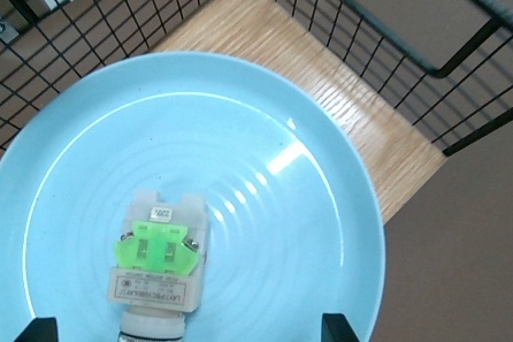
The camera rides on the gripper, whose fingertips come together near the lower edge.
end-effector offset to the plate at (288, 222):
Right 4 centimeters; up 3 centimeters; forward 6 centimeters.
